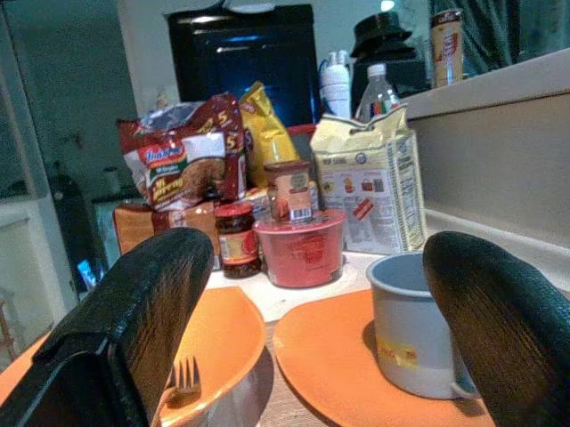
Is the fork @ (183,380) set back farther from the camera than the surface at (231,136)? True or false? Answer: False
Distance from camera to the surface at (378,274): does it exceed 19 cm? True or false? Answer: True
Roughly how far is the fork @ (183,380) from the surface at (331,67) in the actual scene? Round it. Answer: Estimated: 63 cm.
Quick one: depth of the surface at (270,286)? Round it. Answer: Roughly 50 cm.
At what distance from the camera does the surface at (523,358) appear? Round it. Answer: 6 cm, roughly.
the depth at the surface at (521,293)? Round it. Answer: It's about 7 cm away.
